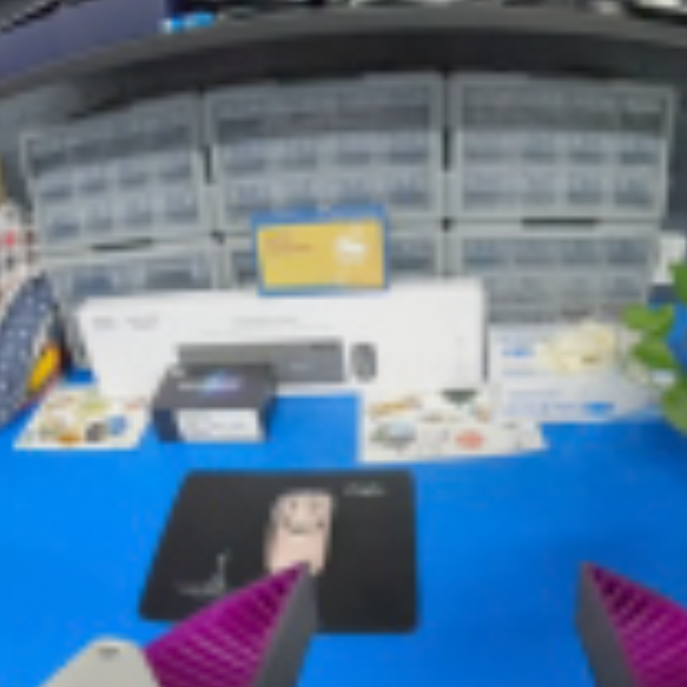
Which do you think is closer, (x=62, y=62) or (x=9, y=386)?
(x=62, y=62)

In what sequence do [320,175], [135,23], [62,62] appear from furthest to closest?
1. [320,175]
2. [135,23]
3. [62,62]

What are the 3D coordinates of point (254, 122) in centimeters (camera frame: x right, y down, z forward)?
(-11.4, -26.3, 65.4)

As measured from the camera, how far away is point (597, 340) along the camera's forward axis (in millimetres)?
644

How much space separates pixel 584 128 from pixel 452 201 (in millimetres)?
188

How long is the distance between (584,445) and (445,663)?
32.1 cm

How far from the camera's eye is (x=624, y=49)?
69.2 cm

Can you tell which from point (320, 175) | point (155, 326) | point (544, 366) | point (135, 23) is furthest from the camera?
point (155, 326)

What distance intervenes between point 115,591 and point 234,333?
35.0cm

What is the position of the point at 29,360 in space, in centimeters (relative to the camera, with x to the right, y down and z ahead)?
(-47.9, 2.3, 78.0)

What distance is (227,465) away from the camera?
65.7 centimetres

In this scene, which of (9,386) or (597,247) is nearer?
(597,247)

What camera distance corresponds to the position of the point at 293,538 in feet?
1.740

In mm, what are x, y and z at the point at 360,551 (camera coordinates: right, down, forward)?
(11, 197, 526)

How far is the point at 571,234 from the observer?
693mm

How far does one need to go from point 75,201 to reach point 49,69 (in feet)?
0.833

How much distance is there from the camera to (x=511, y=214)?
0.687 m

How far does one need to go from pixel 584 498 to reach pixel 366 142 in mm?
473

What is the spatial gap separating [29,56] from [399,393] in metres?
0.651

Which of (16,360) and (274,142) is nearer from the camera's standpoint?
(274,142)

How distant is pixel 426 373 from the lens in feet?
2.401

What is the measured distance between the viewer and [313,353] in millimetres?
730

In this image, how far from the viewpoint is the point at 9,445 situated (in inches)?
28.43
